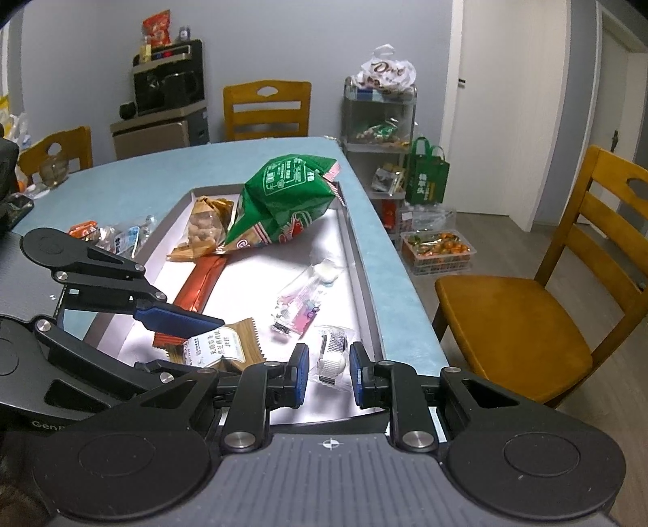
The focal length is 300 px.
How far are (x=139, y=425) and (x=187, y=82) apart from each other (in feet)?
5.224

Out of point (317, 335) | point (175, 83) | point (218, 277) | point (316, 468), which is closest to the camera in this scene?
point (316, 468)

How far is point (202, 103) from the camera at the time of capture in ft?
4.041

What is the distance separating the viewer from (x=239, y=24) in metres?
1.058

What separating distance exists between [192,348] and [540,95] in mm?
2340

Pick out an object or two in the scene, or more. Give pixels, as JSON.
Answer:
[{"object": "tray", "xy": [353, 252]}, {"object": "clear-wrapped candy", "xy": [332, 357]}]

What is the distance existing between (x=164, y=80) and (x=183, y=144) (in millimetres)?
409

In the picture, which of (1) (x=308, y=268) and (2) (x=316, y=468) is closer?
(2) (x=316, y=468)

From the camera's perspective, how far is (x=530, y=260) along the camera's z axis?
1.625 metres

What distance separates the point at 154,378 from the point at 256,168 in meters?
0.467

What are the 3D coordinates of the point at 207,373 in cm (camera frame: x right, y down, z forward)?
(-4.0, 3.2, 8.9)

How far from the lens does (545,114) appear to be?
56.58 inches

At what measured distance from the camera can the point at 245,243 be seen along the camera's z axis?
272 millimetres

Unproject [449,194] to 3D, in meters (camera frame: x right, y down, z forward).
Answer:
(0.805, -0.554, 1.887)

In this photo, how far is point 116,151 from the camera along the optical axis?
1.057m

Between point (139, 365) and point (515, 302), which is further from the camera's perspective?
point (515, 302)

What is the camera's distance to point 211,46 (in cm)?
110.9

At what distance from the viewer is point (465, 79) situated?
1.363m
